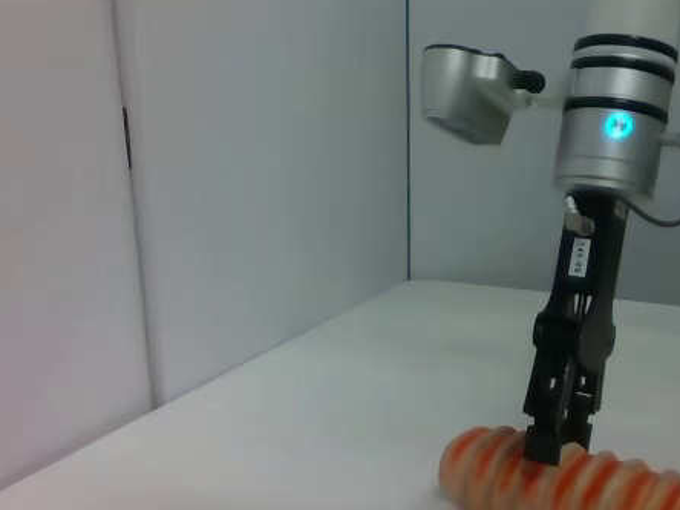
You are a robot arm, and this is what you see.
Is it pixel column 149, row 98 or pixel column 409, row 193 that's closer to the camera? pixel column 149, row 98
Between pixel column 62, row 279 and pixel column 414, row 277, which is at greater depth? pixel column 414, row 277
Tell me the distance from the viewpoint to pixel column 500, row 354. Report lengths in meters. 0.746m
Can you estimate how far pixel column 510, row 371 is from pixel column 414, row 277? Report lengths in meters. 0.308m
Find the depth of pixel column 510, row 371. Report lengths in meters. 0.711m
What's the distance from my viewpoint to pixel column 201, row 435? Report lengths in meters. 0.625m
Distance between pixel column 201, row 435 and pixel column 62, row 279 please
Report lengths in meters. 0.137m
